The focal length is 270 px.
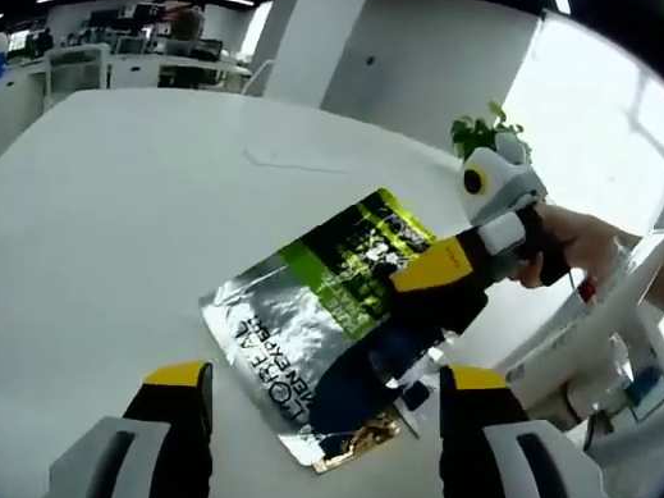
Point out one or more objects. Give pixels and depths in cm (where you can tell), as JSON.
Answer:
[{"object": "foil sachet", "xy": [321, 310], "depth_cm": 15.1}, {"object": "white table", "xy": [78, 220]}, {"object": "potted plant", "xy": [484, 140], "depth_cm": 82.1}]

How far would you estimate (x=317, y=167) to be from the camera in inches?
17.22

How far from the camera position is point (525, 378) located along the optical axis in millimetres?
112

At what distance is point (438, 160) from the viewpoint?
1.121 m

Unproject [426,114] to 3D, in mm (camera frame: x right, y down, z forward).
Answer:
(982, -1378, 2429)

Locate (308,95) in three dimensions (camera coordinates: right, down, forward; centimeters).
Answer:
(-24.3, -165.9, 259.4)

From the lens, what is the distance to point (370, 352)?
140 millimetres

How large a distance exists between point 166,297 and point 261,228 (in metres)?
0.121

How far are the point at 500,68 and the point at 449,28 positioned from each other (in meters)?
0.738

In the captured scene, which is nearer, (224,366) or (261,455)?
(261,455)

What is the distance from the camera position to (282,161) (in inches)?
15.93

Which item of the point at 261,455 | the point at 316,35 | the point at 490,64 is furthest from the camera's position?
the point at 316,35

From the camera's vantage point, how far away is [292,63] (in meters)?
2.218

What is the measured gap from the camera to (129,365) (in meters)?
0.111

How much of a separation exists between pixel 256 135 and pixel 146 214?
329 mm

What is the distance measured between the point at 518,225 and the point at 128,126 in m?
0.547

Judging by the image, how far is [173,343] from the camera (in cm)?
13.6

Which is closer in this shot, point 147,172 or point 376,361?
point 376,361
